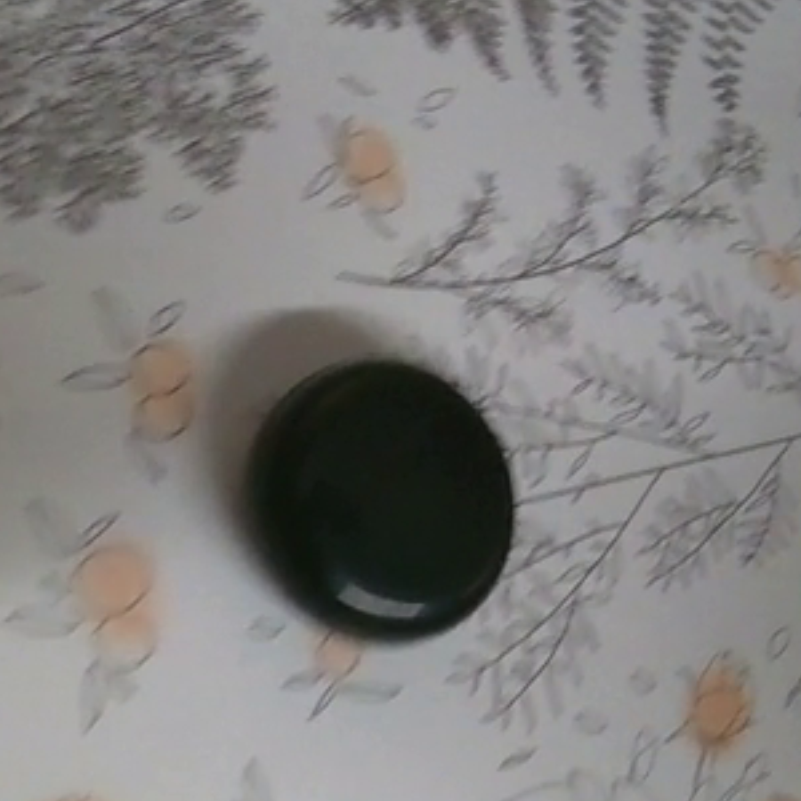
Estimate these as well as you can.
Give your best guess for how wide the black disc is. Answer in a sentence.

The breadth of the black disc is about 4.8cm.

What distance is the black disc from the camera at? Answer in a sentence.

The range from the camera to the black disc is 17.2cm.

